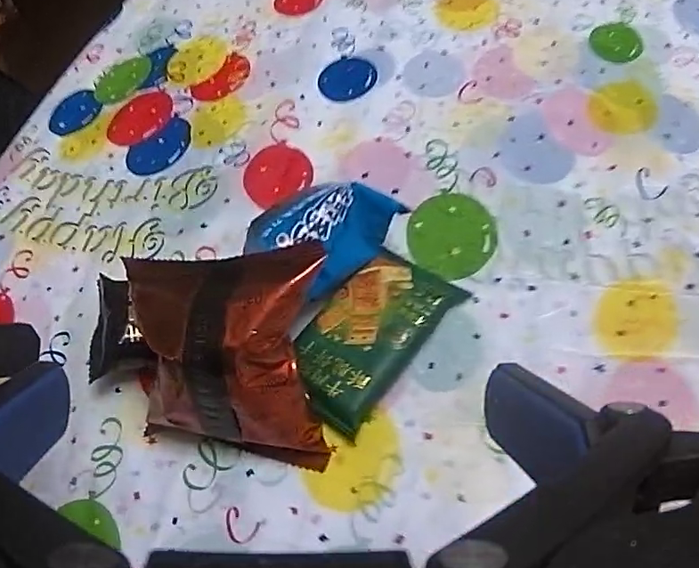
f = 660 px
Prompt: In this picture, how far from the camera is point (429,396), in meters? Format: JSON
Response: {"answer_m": 0.284}

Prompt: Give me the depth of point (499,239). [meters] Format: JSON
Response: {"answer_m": 0.325}

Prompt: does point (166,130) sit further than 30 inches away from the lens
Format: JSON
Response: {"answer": false}

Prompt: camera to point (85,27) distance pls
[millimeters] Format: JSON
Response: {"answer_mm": 1917}

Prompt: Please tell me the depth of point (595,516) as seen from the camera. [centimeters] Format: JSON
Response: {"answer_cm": 6.9}

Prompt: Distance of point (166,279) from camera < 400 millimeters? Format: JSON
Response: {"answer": true}

